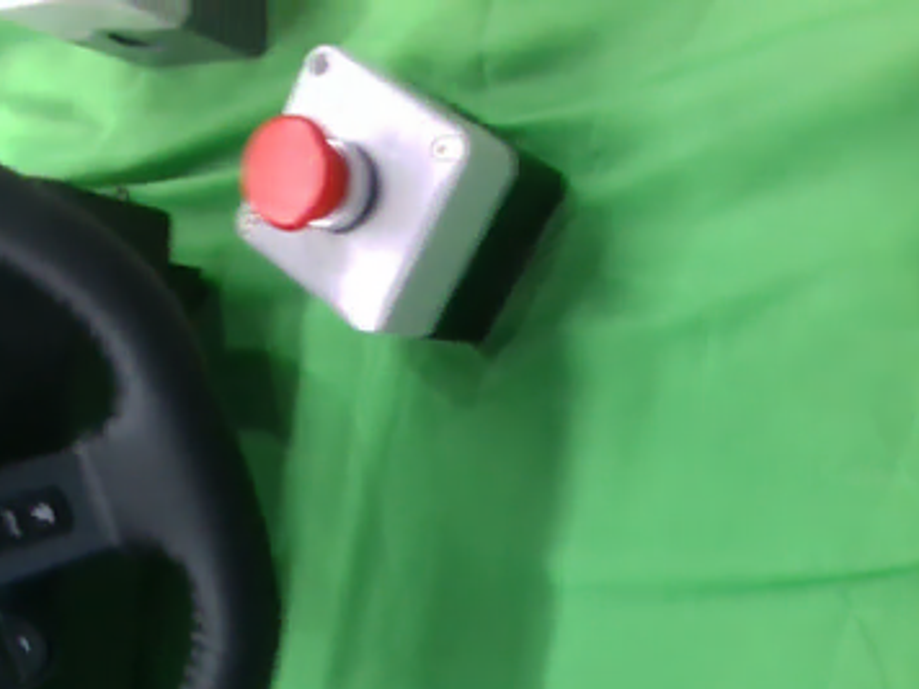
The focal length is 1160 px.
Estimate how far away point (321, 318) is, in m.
0.47
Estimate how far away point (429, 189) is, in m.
0.36
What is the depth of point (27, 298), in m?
0.42
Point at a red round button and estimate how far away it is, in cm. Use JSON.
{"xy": [292, 181], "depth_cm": 35.1}
